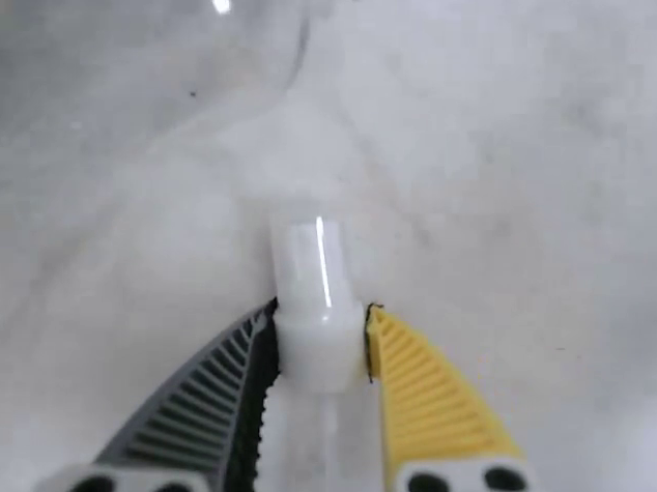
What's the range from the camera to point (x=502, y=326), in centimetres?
About 13.5 cm.

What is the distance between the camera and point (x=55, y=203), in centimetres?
About 12.3 cm.

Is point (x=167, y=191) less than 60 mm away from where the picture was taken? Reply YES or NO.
NO.

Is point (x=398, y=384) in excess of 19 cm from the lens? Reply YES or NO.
NO.

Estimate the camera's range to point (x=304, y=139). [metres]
About 0.121 m.

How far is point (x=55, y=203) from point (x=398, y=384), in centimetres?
About 9.8 cm.

